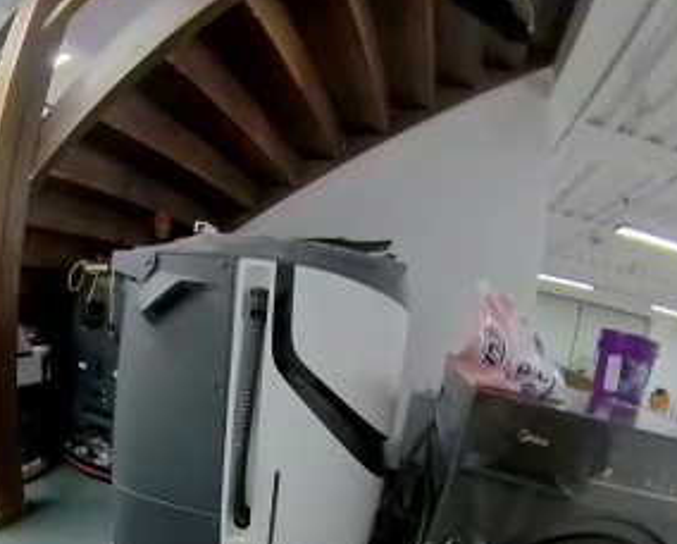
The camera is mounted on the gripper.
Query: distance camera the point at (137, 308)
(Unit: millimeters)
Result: 705 mm
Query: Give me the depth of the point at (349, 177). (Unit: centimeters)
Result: 205.5 cm
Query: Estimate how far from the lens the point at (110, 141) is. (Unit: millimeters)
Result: 1187 mm
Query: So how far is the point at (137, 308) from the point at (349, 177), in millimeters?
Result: 1550 mm
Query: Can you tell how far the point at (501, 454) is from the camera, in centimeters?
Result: 49.5 cm
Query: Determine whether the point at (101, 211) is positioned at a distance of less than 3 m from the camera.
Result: yes
